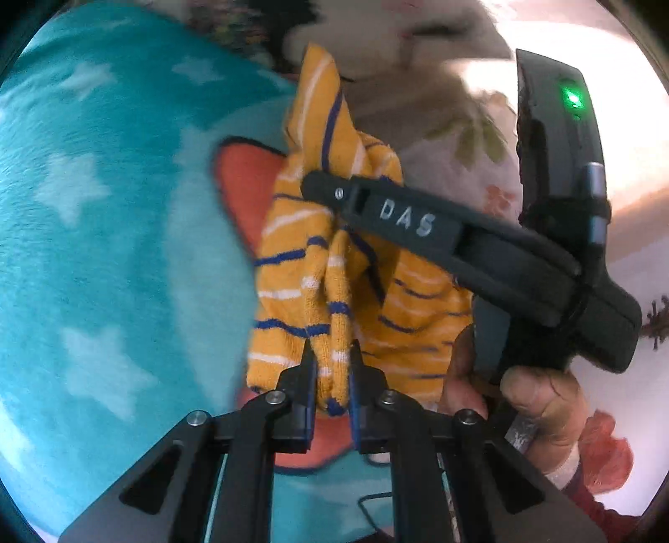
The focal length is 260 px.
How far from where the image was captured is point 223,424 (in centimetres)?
6.6

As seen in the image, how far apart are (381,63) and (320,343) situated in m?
0.28

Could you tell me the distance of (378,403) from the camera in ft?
0.24

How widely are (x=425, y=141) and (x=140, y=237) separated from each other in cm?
37.4

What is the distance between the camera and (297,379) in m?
0.09

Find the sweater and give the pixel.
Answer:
[317,267]

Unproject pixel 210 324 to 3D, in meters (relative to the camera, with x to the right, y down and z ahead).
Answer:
(-0.077, 0.029, 0.149)

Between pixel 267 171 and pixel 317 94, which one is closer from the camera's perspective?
pixel 317 94

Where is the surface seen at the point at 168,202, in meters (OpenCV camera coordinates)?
(-0.110, -0.052, 0.143)

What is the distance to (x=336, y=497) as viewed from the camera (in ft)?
0.57

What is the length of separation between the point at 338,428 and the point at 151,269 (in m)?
0.19

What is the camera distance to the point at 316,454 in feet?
0.57

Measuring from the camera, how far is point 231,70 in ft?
0.64

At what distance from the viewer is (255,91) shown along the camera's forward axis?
214mm

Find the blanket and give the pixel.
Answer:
(104, 250)

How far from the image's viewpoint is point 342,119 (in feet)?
0.43

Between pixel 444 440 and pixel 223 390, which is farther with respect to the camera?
pixel 223 390

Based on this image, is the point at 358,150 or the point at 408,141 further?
the point at 408,141

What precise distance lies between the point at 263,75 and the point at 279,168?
139 mm
